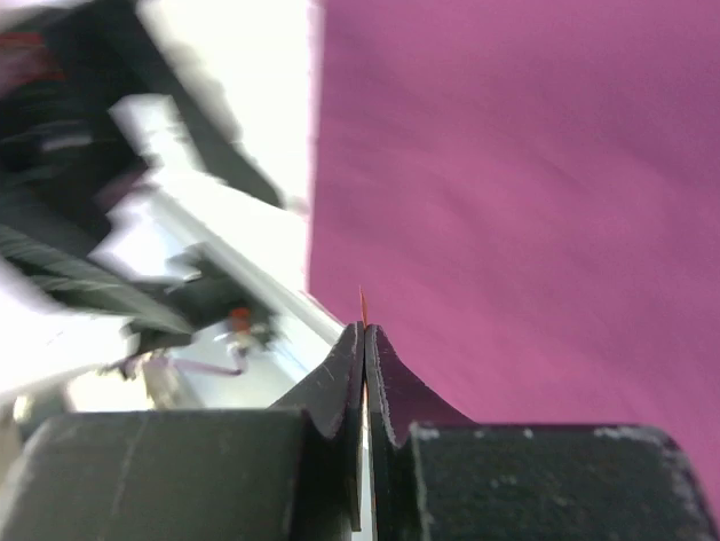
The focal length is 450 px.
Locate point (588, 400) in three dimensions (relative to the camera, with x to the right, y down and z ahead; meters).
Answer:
(0.140, 0.080, 0.269)

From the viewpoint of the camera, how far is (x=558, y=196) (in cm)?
24.8

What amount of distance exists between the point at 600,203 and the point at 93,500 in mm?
253

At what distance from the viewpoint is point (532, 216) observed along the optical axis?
263 millimetres

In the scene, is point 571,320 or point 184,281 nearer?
point 571,320

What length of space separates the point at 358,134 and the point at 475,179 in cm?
11.2

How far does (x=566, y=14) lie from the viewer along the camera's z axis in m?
0.219

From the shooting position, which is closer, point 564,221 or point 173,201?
point 564,221

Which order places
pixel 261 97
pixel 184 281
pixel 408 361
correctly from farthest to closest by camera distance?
pixel 184 281
pixel 261 97
pixel 408 361

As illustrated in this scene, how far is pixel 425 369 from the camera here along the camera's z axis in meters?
0.375

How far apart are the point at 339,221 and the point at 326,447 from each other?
0.365 m

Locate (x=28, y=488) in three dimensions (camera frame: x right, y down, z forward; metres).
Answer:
(-0.023, 0.015, 0.031)

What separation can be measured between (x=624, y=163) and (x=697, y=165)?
3.1 cm

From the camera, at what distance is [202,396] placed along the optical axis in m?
0.916

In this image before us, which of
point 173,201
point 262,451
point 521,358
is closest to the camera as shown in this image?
point 262,451

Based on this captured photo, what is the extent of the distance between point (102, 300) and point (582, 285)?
25.0cm

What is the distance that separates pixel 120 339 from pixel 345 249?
0.916 ft

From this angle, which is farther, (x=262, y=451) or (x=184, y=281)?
(x=184, y=281)

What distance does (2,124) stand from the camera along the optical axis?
0.635ft

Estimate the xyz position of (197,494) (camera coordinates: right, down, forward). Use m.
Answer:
(-0.011, 0.015, 0.030)

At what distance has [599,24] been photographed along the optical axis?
0.209m

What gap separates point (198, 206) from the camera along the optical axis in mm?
646

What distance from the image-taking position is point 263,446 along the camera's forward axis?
32 millimetres
